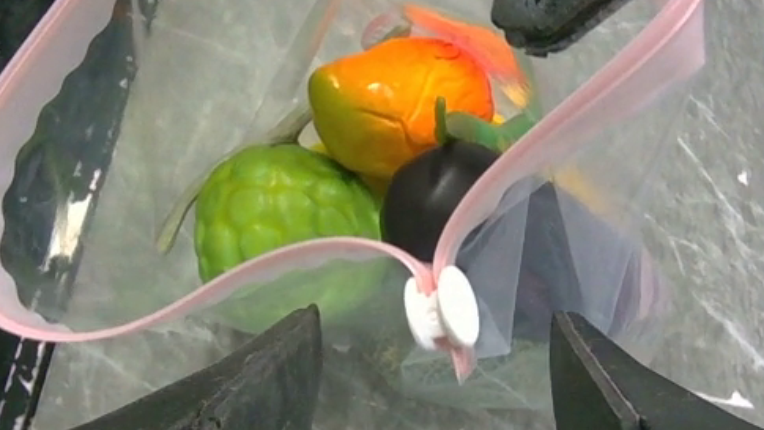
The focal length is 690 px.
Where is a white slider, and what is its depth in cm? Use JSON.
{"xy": [443, 311], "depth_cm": 12.4}
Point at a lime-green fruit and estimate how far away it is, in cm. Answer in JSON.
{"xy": [281, 199], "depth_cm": 23.2}
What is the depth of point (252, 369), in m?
0.107
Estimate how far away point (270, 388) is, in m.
0.112
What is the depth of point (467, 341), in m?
0.124
